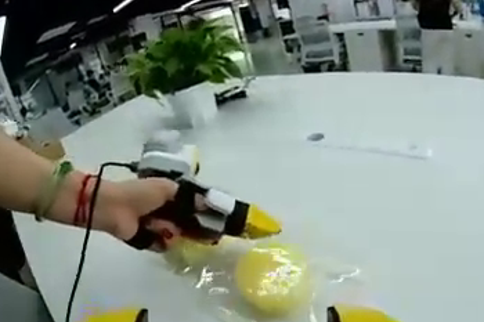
Q1. To drag a cursor across this photo from the round yellow silicone block at x=273, y=281 to the potted plant, which way would you move the mouse, left or right?
A1. Left.

Q2. Reading this image like a line of Arabic text, which would you reach first, the round yellow silicone block at x=273, y=281 or the potted plant?
A2. The round yellow silicone block.

Q3. Using top-left origin pixel coordinates, which of the potted plant or the round yellow silicone block at x=273, y=281 has the maximum vertical coordinate?
A3. The round yellow silicone block.

Q4. If the photo were rotated 90 degrees clockwise, which would be further right: the round yellow silicone block at x=273, y=281 or the potted plant?
A4. The potted plant.

